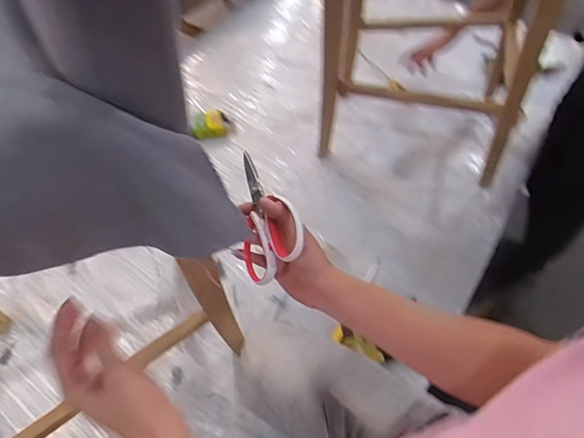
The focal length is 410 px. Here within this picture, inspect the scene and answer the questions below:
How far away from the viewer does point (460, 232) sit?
42.48 inches

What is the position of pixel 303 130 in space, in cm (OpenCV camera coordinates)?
(3.3, -26.1, 123.1)

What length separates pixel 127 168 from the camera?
0.898 ft

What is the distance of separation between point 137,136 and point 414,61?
4.084 ft

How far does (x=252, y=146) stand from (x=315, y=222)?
32.6 centimetres

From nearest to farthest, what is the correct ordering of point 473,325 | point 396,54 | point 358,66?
point 473,325 → point 396,54 → point 358,66

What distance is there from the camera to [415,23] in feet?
3.933

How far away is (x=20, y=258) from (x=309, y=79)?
1.235 m

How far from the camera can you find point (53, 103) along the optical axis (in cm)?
26.2

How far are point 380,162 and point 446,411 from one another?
749 millimetres

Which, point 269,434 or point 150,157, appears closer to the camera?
point 150,157

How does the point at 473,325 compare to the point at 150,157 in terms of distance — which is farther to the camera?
the point at 473,325

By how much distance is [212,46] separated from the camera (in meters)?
1.454

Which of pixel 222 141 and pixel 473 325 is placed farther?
pixel 222 141

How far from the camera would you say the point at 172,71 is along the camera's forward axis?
1.015 feet

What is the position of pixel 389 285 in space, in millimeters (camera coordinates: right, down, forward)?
(228, 158, 993)

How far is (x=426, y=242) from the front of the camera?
105.7 centimetres

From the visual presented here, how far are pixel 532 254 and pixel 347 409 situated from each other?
1.506 m

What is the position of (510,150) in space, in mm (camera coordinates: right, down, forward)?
(664, -208, 1310)

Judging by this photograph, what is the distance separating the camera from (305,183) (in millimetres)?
1138

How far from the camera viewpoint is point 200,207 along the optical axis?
29.6cm

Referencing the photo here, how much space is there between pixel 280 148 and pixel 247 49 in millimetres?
517

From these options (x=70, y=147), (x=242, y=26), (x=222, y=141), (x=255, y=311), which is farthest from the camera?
(x=242, y=26)
